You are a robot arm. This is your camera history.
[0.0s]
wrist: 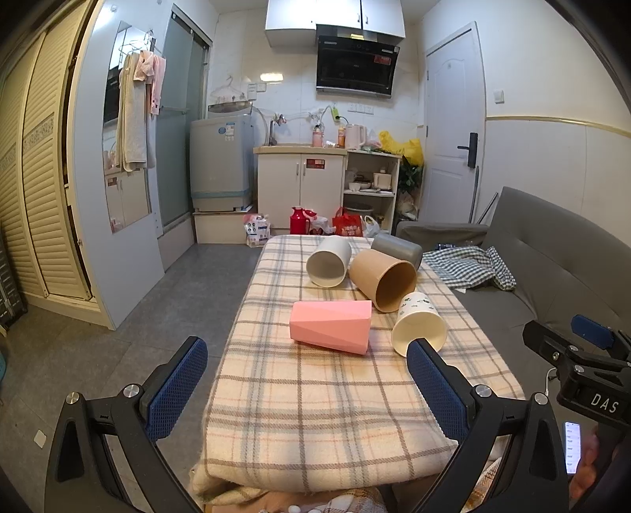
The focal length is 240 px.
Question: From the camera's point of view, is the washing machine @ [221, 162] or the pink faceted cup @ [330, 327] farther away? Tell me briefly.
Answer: Probably the washing machine.

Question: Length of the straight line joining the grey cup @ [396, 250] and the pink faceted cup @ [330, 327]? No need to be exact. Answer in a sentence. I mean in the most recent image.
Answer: They're about 28 cm apart.

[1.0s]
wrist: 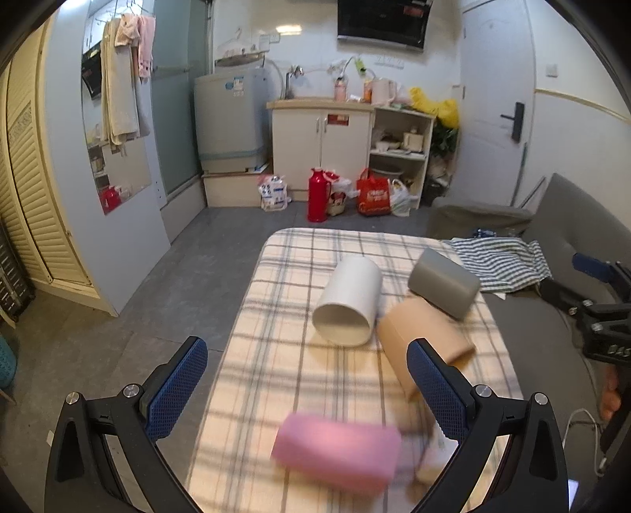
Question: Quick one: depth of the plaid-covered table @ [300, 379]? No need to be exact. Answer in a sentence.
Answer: That's 25 cm.

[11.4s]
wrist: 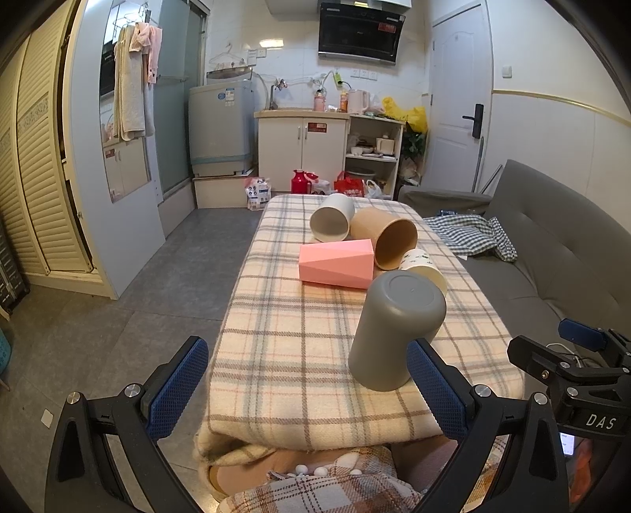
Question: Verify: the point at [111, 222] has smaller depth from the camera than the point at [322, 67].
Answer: Yes.

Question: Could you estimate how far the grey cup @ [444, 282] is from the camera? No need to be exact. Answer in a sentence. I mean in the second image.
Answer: It's 30 cm away.

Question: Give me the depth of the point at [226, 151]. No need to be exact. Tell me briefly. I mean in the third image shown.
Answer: Close to 165 cm.

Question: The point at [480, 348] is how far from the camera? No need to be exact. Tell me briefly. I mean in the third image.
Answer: Estimated at 24 cm.

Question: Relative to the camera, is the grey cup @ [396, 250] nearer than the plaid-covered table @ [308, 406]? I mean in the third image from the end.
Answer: No.

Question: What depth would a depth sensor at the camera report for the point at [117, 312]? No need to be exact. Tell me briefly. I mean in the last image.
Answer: Depth: 88 cm.

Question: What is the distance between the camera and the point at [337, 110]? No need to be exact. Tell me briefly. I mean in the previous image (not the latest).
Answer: Estimated at 139 cm.

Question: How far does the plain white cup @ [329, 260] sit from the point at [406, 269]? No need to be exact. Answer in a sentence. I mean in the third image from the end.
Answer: That's roughly 13 cm.

